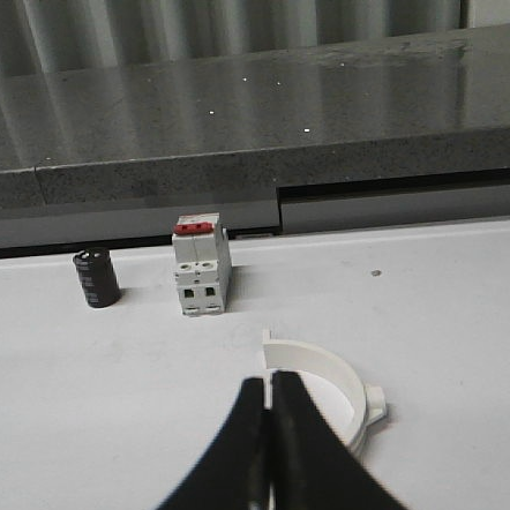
If a bug swapped left and right in a detector, which object would it wrongly call the right one, the breaker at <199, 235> or the black cylinder at <97, 276>?
the black cylinder
If the black cylinder at <97, 276> drifted to the left in the image, would it gain clearance from the breaker?
yes
